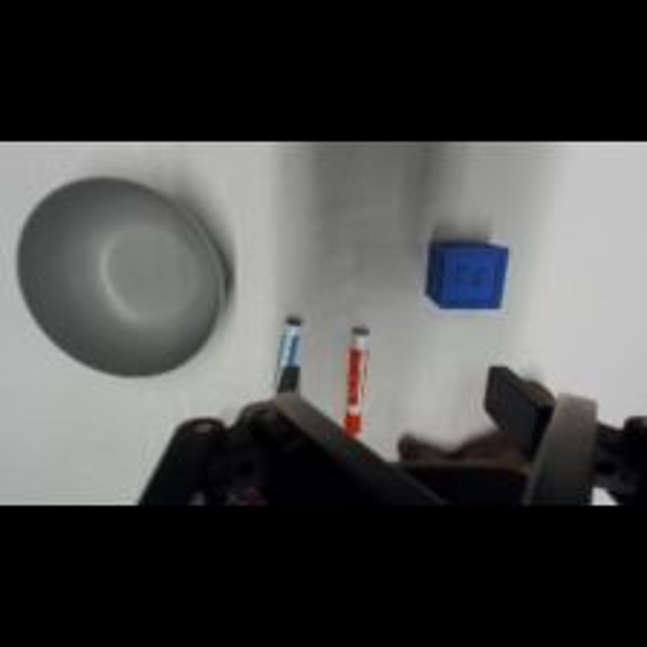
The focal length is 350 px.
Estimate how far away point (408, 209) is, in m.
0.336
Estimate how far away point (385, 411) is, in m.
0.397
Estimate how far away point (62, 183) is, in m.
0.332
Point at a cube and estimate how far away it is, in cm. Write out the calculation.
Location: (460, 275)
Opposite edges: (467, 244), (467, 307)
Span in pixels = 307 − 244 = 63 px
Actual span ≈ 5.6 cm
Distance = focal length × actual span ÷ span in pixels = 350 × 5.6 ÷ 63 = 31.1 cm
